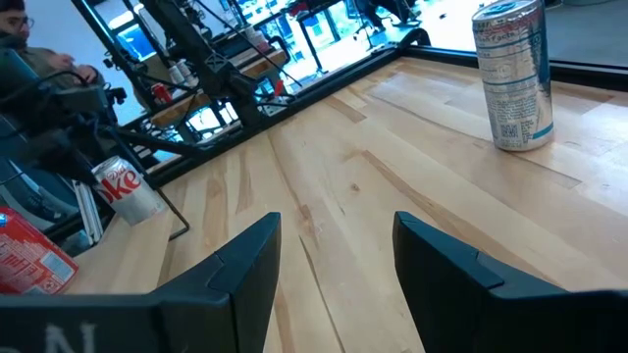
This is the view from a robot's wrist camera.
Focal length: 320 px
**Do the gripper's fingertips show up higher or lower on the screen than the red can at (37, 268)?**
The gripper's fingertips are higher in the 2D image.

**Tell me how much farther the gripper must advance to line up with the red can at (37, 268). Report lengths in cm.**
The red can at (37, 268) is 20.6 cm ahead.

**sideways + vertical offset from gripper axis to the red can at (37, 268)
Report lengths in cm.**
It's 32.9 cm to the left and 17.1 cm down in the gripper's frame.

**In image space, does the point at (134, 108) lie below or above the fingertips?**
In the picture, the point at (134, 108) is above the fingertips.

